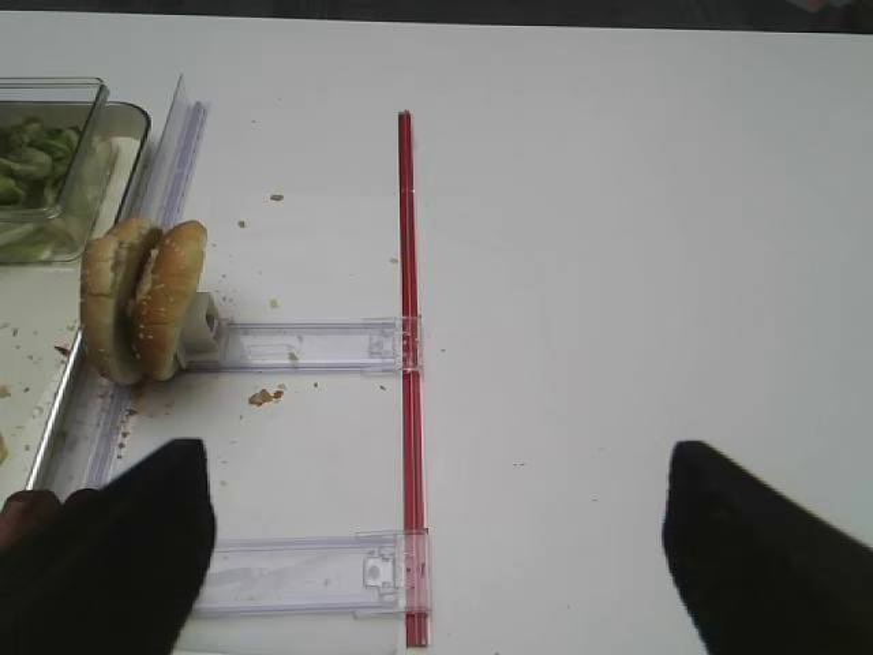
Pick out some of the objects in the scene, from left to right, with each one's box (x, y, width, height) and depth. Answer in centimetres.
1. clear plastic container: [0, 78, 116, 185], 45.0 cm
2. green vegetable: [0, 176, 26, 31], 42.7 cm
3. green vegetable: [0, 146, 52, 35], 43.6 cm
4. metal tray: [0, 102, 151, 395], 39.7 cm
5. green vegetable: [10, 117, 34, 33], 46.2 cm
6. green vegetable: [30, 135, 42, 25], 45.4 cm
7. green vegetable: [42, 184, 17, 22], 43.5 cm
8. green vegetable: [49, 158, 22, 23], 44.9 cm
9. green vegetable: [60, 127, 20, 24], 47.0 cm
10. bread bun: [80, 218, 81, 167], 32.4 cm
11. bread bun: [132, 221, 75, 160], 33.0 cm
12. clear plastic rail: [139, 76, 68, 153], 49.7 cm
13. clear plastic rail: [187, 318, 233, 56], 40.9 cm
14. clear plastic rail: [195, 532, 235, 85], 32.8 cm
15. red strip: [398, 111, 30, 536], 31.5 cm

